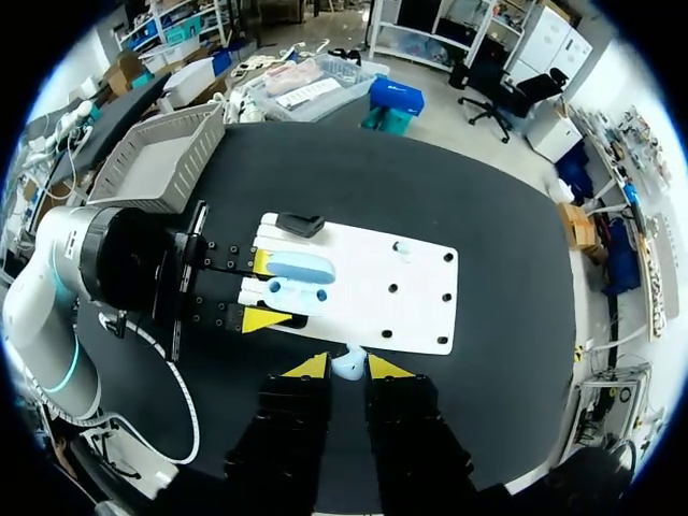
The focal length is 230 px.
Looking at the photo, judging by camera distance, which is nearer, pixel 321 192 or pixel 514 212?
pixel 321 192

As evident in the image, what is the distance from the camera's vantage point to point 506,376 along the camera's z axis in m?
0.280

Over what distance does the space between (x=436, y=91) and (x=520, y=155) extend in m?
1.098

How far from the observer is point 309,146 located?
0.372 m

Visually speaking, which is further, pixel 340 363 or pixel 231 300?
pixel 231 300

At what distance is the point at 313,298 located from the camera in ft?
0.509

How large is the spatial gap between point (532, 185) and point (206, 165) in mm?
2321

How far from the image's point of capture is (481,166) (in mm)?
398

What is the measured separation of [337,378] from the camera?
0.269m

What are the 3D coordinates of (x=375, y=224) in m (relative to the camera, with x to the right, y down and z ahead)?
(0.041, -0.069, 0.333)

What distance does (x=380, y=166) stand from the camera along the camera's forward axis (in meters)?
0.368

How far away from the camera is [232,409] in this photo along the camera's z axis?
9.58 inches

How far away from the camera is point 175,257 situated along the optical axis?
5.50 inches

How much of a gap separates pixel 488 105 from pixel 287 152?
2465mm

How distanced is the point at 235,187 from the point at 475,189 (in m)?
0.444

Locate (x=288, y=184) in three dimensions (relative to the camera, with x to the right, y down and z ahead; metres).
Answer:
(-0.098, -0.140, 0.344)

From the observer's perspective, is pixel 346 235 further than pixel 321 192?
No

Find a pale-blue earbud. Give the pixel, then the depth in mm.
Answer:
(346, 364), 88 mm
